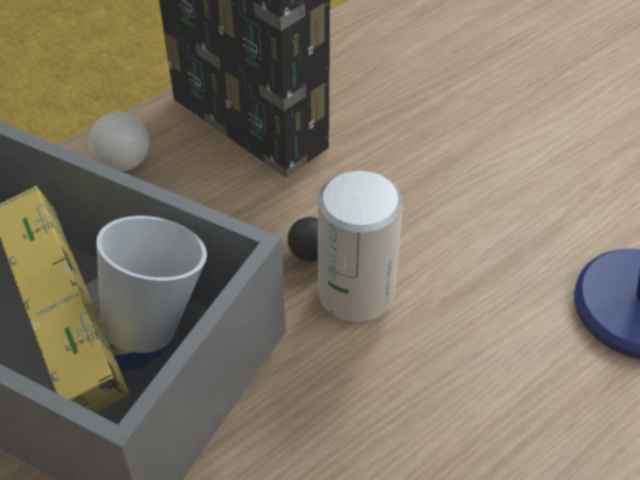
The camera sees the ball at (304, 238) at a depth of 83 centimetres.
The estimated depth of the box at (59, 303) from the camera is 71 centimetres.
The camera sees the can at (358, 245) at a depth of 74 centimetres.
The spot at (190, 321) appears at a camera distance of 81 centimetres.
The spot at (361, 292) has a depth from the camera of 78 centimetres.
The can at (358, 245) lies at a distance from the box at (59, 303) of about 23 centimetres.
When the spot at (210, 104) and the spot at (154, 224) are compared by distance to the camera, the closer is the spot at (154, 224).
